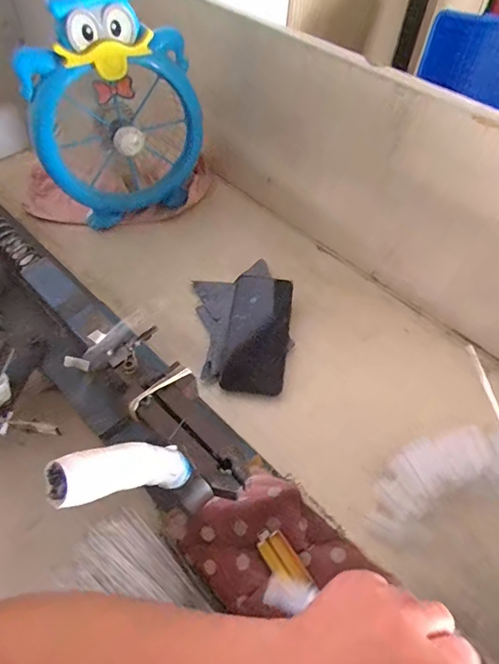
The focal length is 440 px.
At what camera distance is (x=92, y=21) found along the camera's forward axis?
47.3 centimetres

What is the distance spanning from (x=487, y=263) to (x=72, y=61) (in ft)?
1.737

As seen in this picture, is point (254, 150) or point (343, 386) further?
point (254, 150)

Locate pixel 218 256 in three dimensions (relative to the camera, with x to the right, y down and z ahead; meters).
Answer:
(-0.045, -0.110, 0.641)

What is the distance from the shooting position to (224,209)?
694 millimetres

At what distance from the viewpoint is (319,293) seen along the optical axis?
622 millimetres

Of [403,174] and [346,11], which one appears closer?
[403,174]

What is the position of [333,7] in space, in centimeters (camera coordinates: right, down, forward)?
(31.0, -119.2, 155.2)

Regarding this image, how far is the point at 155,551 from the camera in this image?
1.401 ft

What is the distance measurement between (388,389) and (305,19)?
57.32 inches

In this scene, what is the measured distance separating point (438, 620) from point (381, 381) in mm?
301

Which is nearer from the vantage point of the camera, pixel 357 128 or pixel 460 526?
pixel 460 526

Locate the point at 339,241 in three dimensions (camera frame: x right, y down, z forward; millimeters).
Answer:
(133, -134, 639)

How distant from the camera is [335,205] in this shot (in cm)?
61.7

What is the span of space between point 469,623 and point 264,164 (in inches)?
23.87

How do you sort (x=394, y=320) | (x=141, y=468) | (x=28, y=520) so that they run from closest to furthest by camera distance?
(x=141, y=468) < (x=28, y=520) < (x=394, y=320)

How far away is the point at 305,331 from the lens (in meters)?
0.584

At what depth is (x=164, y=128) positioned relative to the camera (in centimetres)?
67.4

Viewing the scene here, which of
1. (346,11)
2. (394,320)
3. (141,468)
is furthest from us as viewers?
(346,11)

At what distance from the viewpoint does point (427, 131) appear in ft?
1.521

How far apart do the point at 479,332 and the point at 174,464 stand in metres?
0.446

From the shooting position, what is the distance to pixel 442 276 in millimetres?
566

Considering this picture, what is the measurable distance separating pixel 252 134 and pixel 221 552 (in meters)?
0.543
